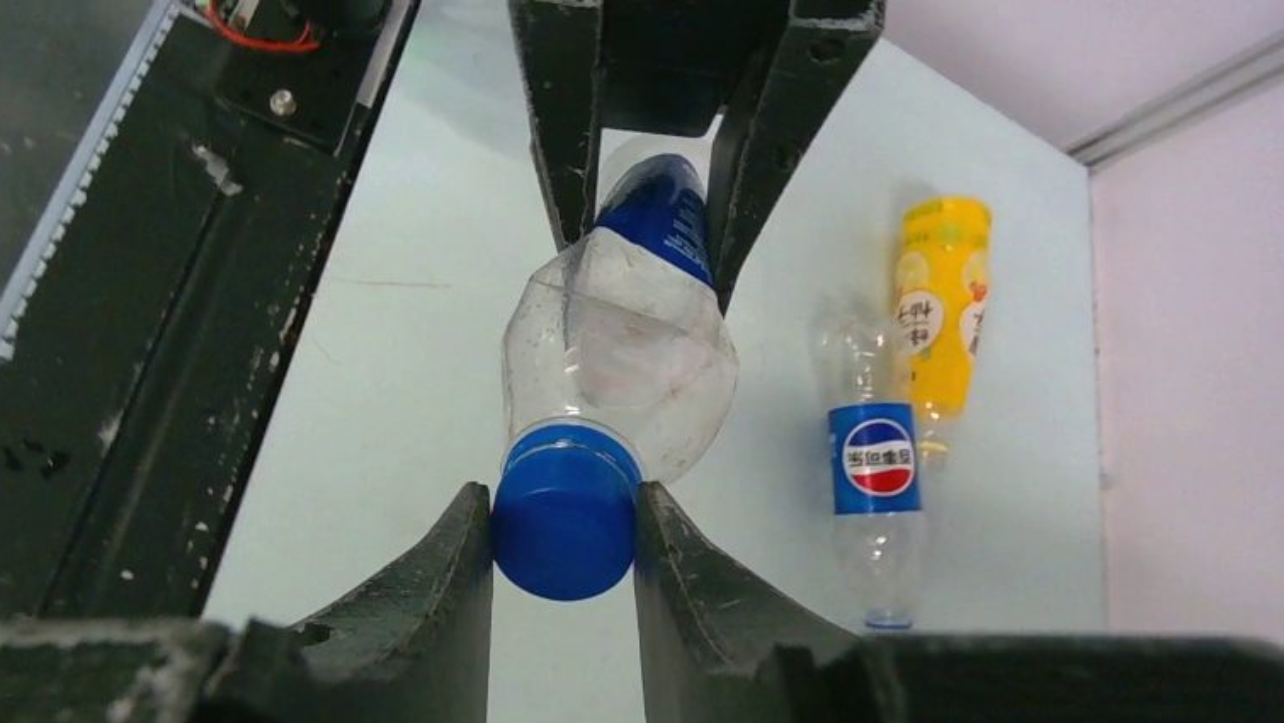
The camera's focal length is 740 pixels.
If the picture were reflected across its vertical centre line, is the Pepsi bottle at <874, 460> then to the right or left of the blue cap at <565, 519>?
left
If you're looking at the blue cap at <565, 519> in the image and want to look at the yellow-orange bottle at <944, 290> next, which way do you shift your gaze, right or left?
right
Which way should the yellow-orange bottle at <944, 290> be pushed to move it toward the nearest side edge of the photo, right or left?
right
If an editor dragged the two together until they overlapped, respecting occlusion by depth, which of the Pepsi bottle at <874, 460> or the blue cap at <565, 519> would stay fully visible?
the blue cap
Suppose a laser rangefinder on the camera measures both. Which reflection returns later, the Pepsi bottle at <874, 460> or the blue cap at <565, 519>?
the Pepsi bottle
